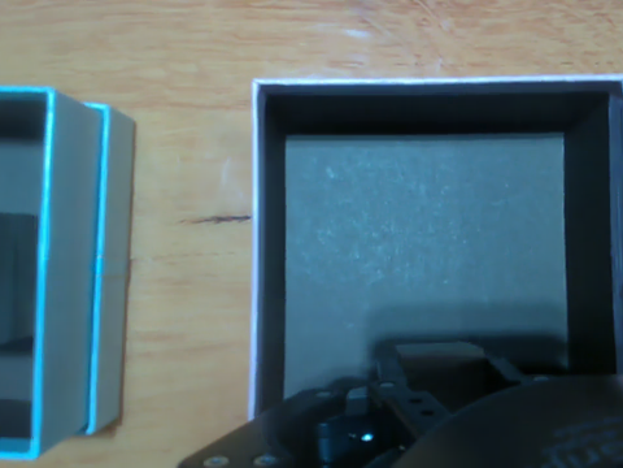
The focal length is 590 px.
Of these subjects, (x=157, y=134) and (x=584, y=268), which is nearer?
(x=584, y=268)

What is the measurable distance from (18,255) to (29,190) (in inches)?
1.52

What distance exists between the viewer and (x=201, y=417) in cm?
30.4

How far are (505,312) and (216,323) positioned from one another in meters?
0.147

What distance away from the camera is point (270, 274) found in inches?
10.10

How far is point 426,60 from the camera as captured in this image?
0.304 meters

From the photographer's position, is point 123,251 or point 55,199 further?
point 123,251

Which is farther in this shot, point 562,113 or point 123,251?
point 123,251

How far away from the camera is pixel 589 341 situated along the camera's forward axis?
0.257m

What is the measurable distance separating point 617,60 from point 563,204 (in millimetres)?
82

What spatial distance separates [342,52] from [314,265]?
112 millimetres

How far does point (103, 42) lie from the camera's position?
0.317m

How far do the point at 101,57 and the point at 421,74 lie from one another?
16.8 cm

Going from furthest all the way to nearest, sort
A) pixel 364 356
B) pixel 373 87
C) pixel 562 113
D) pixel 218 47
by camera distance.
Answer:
pixel 218 47
pixel 364 356
pixel 562 113
pixel 373 87

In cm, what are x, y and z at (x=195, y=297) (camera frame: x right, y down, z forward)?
(-6.0, 3.3, 30.8)

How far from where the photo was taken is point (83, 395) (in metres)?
0.269

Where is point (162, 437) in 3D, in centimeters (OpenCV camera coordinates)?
(-7.6, 10.4, 30.5)

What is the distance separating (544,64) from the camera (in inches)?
11.78

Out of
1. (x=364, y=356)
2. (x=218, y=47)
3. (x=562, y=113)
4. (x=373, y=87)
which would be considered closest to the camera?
(x=373, y=87)

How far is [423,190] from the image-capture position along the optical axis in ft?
0.961

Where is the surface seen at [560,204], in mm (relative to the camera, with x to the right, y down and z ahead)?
(124, -15, 287)

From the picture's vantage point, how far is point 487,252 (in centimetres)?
28.9

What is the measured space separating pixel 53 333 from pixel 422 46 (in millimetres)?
221
